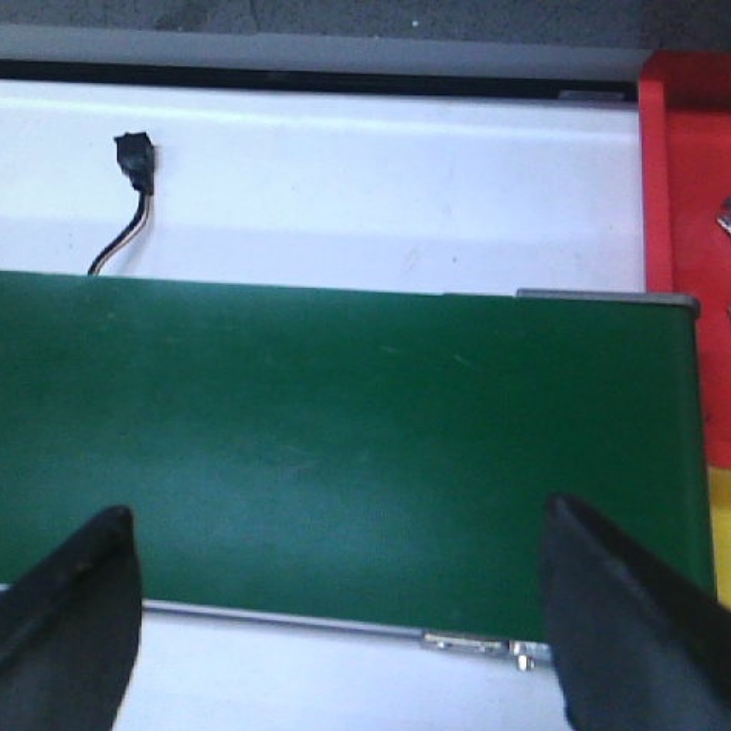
moving the gripper 58 cm forward: do the fingertips end up past the red tray at 713,108? True or false?
true

Which horizontal way, in image terms, does the red tray at 713,108 need to be moved to align with the gripper?
left

To decrease the distance from the red tray at 713,108, which vertical direction in the image should the gripper take?
up

